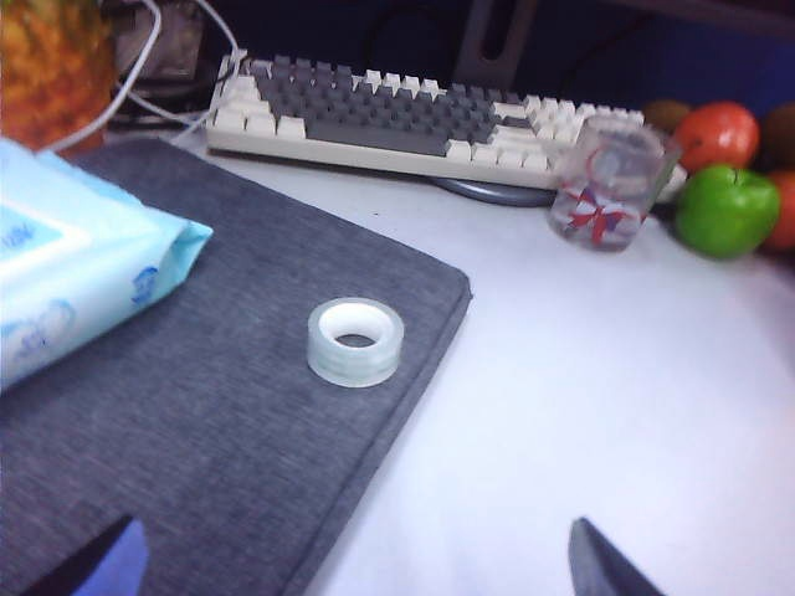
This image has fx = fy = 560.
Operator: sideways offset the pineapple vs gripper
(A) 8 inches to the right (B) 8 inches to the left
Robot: (B) 8 inches to the left
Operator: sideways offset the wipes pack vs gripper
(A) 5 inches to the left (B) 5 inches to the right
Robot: (A) 5 inches to the left
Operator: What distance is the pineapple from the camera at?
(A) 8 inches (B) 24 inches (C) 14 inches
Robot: (C) 14 inches
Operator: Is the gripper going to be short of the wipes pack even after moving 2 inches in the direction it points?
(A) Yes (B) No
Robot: (A) Yes
